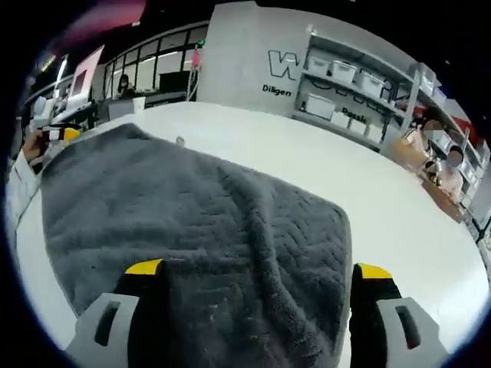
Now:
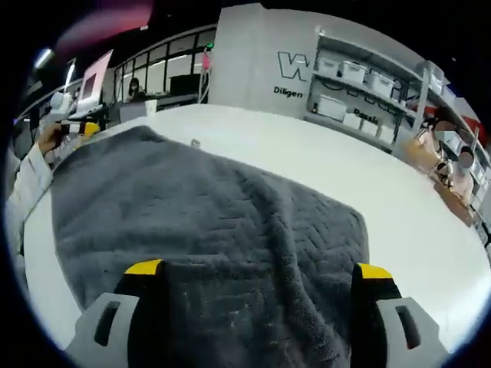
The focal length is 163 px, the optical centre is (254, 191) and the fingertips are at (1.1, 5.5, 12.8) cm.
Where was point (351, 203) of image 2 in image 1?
[335, 200]
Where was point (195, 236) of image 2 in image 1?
[176, 232]
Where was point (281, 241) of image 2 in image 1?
[259, 236]
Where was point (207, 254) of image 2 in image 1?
[187, 249]
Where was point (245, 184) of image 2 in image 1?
[226, 181]
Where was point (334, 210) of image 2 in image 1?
[316, 206]
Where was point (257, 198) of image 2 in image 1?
[237, 195]
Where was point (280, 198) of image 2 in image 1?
[260, 195]
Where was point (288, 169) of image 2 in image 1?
[274, 167]
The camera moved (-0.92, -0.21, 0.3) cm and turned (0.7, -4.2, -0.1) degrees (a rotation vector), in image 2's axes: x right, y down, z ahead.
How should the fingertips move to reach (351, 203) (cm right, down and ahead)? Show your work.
In image 1: (335, 200)
Lens distortion: too large to triangulate
Estimated depth ≈ 24.4 cm
Right of the camera ≈ 16.8 cm
Down from the camera ≈ 2.2 cm
From the fingertips = (right, down, depth) − fingertips = (16.8, 2.2, 24.4) − (1.1, 5.5, 12.8) = (15.7, -3.3, 11.6) cm
Between the fingers? no
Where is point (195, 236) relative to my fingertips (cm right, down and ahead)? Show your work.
In image 1: (176, 232)
Lens distortion: small
Corrected for the turn = (176, 232) rotated by (-0.7, 4.2, 0.1) degrees = (190, 233)
Disparity in x = 190 − 195 = -5 px, too small to triangulate
Estimated depth ≈ 15.4 cm
Right of the camera ≈ -6.0 cm
Down from the camera ≈ 4.6 cm
From the fingertips = (right, down, depth) − fingertips = (-6.0, 4.6, 15.4) − (1.1, 5.5, 12.8) = (-7.1, -0.9, 2.6) cm
Between the fingers? no
